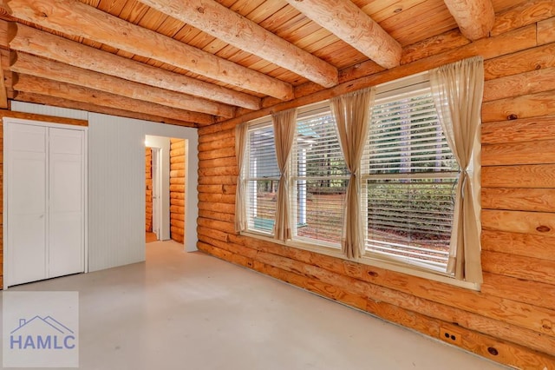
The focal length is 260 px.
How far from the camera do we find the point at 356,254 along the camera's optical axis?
2777 mm

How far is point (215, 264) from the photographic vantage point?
14.7 feet

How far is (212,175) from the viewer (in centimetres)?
505

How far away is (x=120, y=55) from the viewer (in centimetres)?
274

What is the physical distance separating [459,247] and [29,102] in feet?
17.6

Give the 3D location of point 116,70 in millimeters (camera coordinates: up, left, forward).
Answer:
(1193, 1684, 2766)

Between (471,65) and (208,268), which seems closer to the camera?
(471,65)

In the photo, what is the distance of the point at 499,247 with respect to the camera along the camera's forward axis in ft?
6.64

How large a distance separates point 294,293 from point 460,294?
1.78 m

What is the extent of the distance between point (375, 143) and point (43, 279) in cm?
477

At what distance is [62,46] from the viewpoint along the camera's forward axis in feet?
7.84

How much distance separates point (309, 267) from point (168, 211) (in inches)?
176

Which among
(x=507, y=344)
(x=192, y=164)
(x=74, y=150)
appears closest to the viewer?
(x=507, y=344)

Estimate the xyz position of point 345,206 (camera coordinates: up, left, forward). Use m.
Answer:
(-0.23, -0.74, 2.88)

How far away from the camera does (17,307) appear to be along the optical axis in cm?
289

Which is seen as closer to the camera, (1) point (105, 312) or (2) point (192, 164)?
(1) point (105, 312)

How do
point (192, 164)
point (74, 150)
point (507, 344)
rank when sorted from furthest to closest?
1. point (192, 164)
2. point (74, 150)
3. point (507, 344)

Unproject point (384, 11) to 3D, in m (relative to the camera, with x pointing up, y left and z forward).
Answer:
(1.33, -0.83, 2.04)

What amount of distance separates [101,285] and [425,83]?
449 centimetres

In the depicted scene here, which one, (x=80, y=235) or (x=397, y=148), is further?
(x=80, y=235)

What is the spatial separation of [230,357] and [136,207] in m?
3.42

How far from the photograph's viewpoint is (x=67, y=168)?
12.8 feet

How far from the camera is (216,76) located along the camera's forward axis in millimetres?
2854
